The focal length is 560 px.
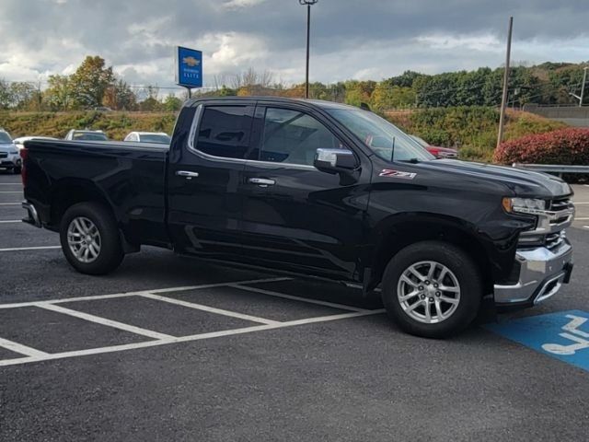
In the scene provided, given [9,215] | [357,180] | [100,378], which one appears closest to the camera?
[100,378]

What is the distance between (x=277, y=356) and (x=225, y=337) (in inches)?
23.1

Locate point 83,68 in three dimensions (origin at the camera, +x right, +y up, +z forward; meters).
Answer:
(-25.11, 18.11, 66.81)

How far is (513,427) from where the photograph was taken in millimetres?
3215

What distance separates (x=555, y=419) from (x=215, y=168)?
11.4 ft

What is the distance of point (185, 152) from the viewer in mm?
5547

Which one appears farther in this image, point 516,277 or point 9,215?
point 9,215

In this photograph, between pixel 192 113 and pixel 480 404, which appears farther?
pixel 192 113

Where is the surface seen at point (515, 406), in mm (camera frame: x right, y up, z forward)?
(1370, -1148, 3479)

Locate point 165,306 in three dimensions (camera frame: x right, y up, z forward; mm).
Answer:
(-1226, -807, 5328)

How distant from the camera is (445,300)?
4.50 m

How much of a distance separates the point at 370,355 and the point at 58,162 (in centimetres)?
416

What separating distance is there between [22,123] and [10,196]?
1920 inches

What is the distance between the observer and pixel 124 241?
6090mm

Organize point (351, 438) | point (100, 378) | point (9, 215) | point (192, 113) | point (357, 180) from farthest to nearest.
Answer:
point (9, 215), point (192, 113), point (357, 180), point (100, 378), point (351, 438)

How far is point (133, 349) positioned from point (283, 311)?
4.99ft

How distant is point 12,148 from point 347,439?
2020 centimetres

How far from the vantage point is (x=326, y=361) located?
409 cm

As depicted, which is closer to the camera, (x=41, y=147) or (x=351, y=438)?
(x=351, y=438)

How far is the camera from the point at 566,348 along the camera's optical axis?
4.50 meters

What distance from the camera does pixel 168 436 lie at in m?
3.01

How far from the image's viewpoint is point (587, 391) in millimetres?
3713

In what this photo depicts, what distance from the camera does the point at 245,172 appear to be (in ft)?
17.0
